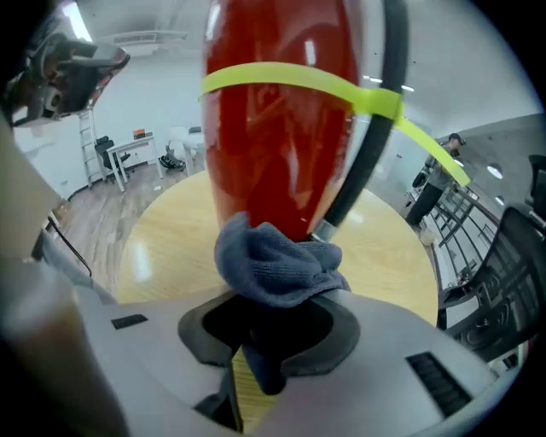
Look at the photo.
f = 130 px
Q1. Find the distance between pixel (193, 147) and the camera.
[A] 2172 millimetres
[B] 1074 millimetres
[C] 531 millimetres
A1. C

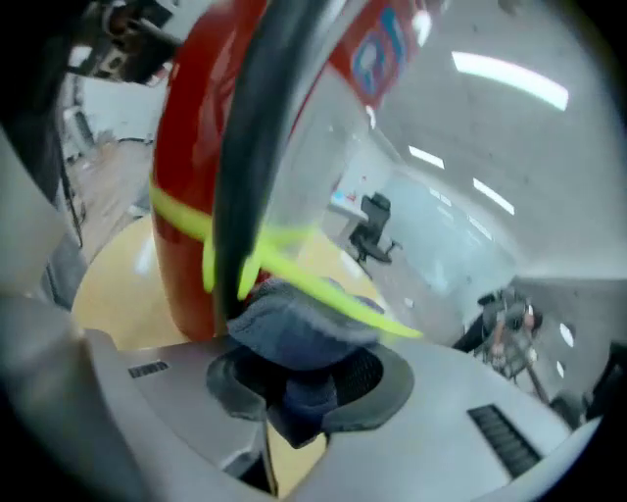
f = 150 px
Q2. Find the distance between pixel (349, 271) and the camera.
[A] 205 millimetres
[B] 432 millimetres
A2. B

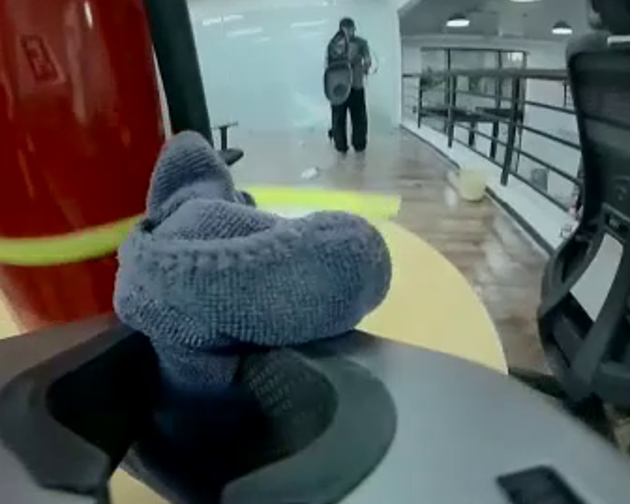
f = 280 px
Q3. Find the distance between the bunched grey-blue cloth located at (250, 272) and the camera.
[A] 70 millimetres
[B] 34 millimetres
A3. A

